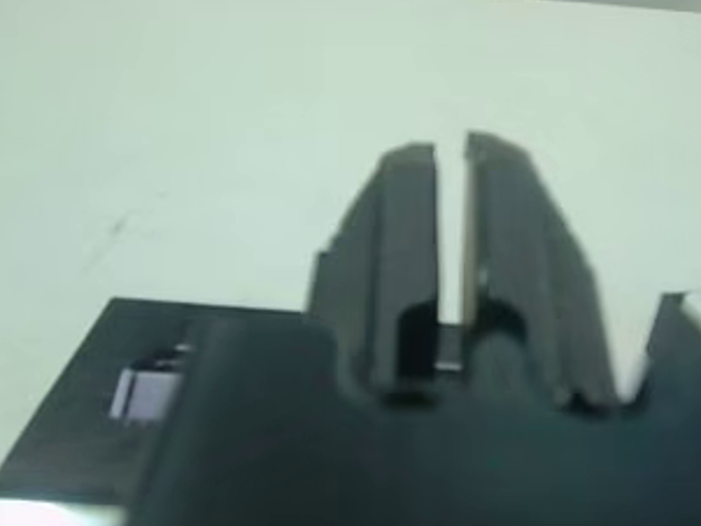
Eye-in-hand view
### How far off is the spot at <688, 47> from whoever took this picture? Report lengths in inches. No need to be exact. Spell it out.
Twenty-one inches

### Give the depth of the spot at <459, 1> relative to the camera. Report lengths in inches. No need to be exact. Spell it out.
Twenty-three inches

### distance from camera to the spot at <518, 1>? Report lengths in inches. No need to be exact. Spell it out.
Twenty-four inches

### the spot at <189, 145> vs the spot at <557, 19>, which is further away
The spot at <557, 19>

